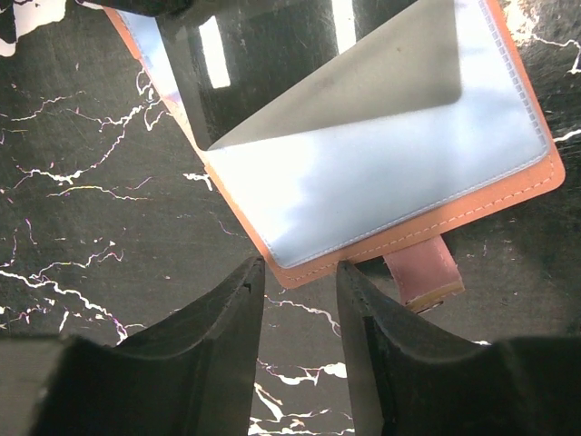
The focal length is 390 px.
Q1. Judge whether point (430, 81) lies more than 200 mm away from the camera. (yes/no)
A1. no

Q2. Work out whether point (475, 250) or point (541, 100) is the more distant one. Reply in plain English.
A2. Comparing point (475, 250) with point (541, 100), the object at greater depth is point (475, 250).

Q3. point (280, 176) or point (40, 98) nearer to camera
Reply in plain English.
A3. Between point (280, 176) and point (40, 98), the lens is nearest to point (280, 176).

